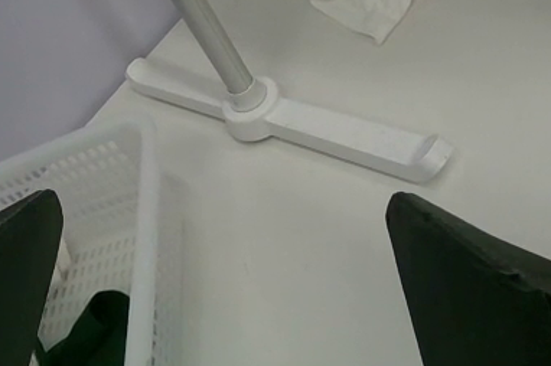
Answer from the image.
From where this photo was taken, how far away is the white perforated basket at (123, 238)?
51.5 centimeters
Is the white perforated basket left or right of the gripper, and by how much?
left 10.2 centimeters
